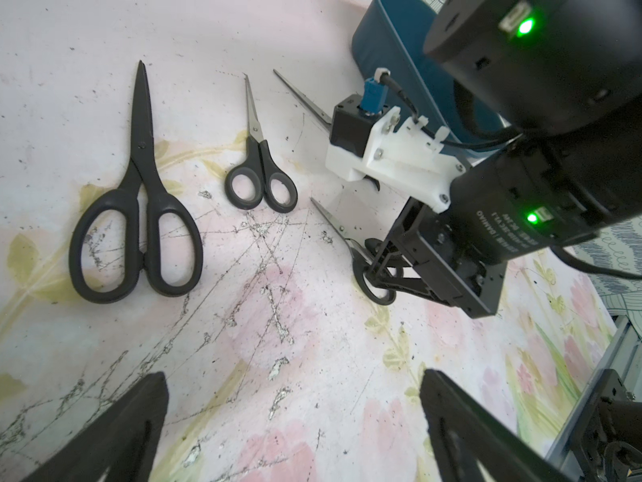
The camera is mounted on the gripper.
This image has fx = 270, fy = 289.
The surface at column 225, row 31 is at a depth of 10.3 in.
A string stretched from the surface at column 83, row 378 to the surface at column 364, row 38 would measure 16.6 in.
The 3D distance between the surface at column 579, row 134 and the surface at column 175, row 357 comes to 8.9 in.
